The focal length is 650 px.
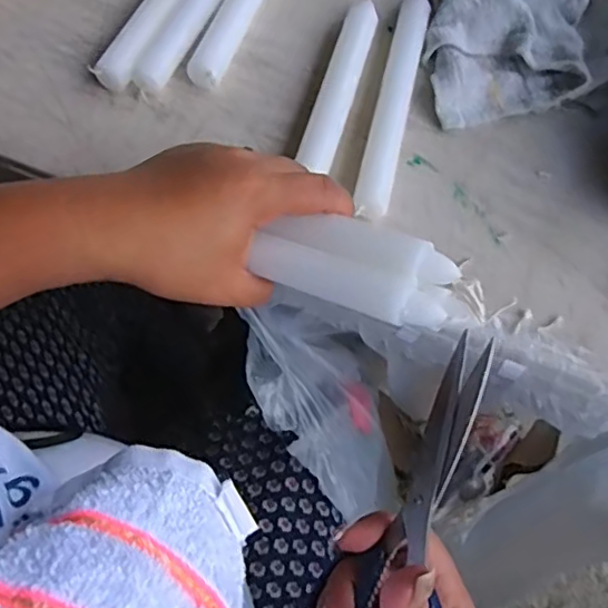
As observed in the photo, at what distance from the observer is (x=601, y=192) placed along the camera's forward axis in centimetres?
42.1

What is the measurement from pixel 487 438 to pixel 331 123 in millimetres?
404

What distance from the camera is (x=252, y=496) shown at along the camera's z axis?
457mm

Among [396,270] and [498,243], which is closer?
[396,270]

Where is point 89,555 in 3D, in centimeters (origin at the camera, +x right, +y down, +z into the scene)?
(-6.4, 7.6, 19.7)

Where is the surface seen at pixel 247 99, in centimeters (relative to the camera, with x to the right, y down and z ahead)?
(-3.8, -14.0, 44.4)

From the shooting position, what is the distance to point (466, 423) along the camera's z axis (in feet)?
0.959

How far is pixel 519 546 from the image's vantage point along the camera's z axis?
18.42 inches

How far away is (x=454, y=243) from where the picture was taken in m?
0.403

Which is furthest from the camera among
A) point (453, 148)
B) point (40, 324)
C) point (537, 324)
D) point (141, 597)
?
point (40, 324)

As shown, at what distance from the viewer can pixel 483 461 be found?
0.639 meters

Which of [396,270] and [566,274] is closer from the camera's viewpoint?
[396,270]

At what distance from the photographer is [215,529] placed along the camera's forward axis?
0.244 m

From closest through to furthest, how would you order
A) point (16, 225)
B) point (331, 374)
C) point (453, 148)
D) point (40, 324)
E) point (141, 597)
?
point (141, 597) < point (16, 225) < point (453, 148) < point (331, 374) < point (40, 324)

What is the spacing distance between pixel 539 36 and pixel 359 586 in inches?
15.29

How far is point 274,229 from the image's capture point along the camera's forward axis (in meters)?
0.327

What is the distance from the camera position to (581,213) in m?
0.416

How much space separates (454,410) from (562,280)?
0.476 feet

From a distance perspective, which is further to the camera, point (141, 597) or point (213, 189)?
point (213, 189)

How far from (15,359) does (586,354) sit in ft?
1.401

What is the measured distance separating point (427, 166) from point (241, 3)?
0.590ft

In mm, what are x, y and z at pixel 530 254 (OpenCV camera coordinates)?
(143, -31, 402)

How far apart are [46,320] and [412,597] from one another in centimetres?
42.7
